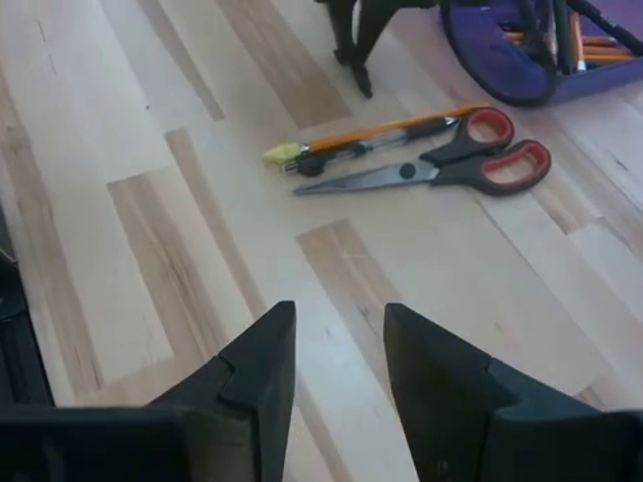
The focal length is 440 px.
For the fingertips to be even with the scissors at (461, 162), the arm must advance 8.2 in.
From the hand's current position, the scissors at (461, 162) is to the right.
